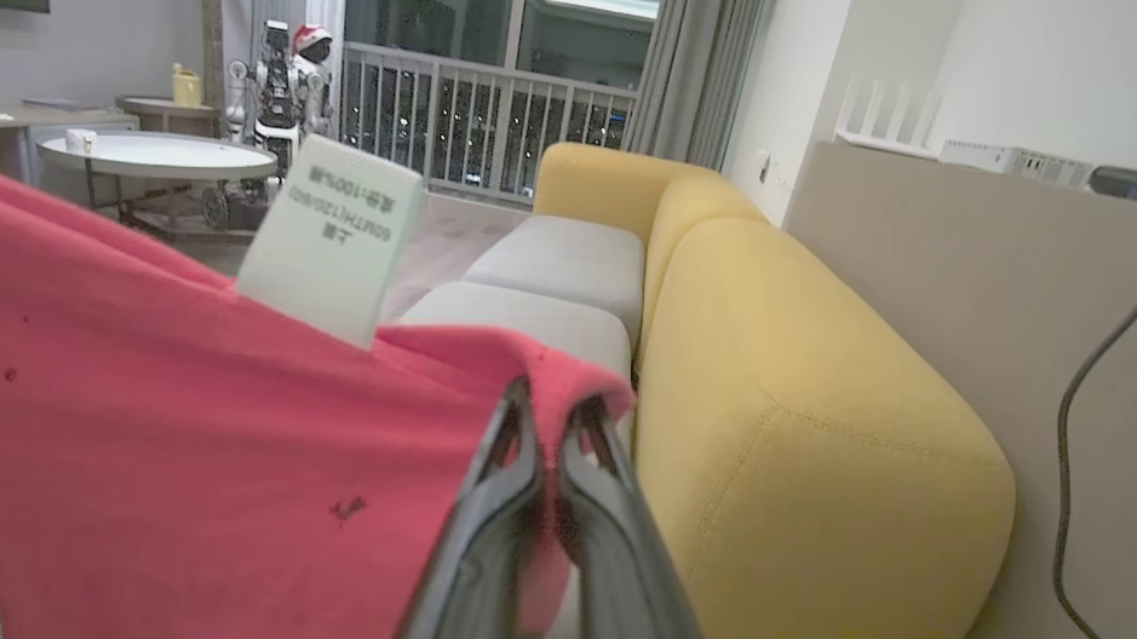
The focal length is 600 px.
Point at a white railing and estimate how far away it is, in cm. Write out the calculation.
Pixel: (481, 115)
Opposite edges: (469, 191), (491, 67)
Apparent span = sqrt((491 - 469)^2 + (191 - 67)^2) = 126 px
True span ≈ 80.1 cm
Depth = focal length * true span / apparent span = 600 * 80.1 / 126 = 381.4 cm
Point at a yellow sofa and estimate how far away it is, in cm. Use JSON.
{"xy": [808, 461], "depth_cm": 54.3}
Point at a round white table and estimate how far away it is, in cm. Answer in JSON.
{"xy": [154, 154], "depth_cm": 214.8}
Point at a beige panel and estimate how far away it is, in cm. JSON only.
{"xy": [977, 255], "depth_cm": 70.4}
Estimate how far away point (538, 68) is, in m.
3.808
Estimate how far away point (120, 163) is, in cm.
196.0
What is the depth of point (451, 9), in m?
3.812
